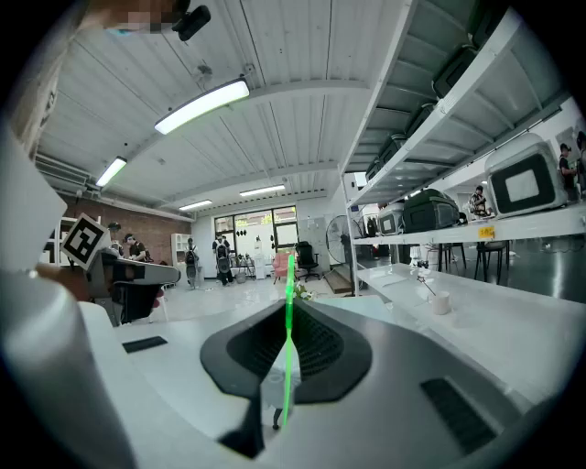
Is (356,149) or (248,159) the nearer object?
(356,149)

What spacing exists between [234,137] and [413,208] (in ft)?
8.59

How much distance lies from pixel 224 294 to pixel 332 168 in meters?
4.20

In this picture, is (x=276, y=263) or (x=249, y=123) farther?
(x=276, y=263)

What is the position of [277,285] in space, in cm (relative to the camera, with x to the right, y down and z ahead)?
(-43.2, 151.7, 375.8)

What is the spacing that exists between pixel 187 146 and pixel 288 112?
184.6cm

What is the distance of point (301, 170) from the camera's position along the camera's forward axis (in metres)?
3.11

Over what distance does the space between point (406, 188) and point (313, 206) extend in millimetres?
3869

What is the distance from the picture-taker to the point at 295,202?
4.91 metres

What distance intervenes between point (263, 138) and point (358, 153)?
1734 millimetres

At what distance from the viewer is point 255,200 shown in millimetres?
4964

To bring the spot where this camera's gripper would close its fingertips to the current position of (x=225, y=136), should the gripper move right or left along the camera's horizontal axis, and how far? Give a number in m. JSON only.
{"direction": "left", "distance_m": 1.116}

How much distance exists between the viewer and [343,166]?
1.44 meters

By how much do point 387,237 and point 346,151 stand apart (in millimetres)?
2379

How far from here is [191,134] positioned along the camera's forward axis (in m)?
1.65

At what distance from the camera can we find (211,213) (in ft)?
16.45

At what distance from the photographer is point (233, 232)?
16.141ft

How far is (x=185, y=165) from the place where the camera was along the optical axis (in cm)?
233.8

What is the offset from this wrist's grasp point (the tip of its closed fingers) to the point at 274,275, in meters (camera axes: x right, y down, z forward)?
(-0.663, 1.485, 4.638)

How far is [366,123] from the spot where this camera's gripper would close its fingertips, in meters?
1.20

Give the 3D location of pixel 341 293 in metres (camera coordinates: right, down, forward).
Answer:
(0.968, 1.227, 2.530)

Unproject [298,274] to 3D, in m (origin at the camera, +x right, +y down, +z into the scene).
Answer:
(0.152, 1.328, 4.207)

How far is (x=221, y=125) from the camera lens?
1659 millimetres

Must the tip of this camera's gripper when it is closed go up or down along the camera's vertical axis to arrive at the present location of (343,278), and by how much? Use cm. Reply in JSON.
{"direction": "down", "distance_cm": 103.1}

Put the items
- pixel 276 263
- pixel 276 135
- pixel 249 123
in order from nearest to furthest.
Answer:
pixel 249 123, pixel 276 135, pixel 276 263

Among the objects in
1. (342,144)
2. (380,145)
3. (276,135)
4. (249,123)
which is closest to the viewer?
(380,145)

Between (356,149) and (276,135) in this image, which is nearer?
(356,149)
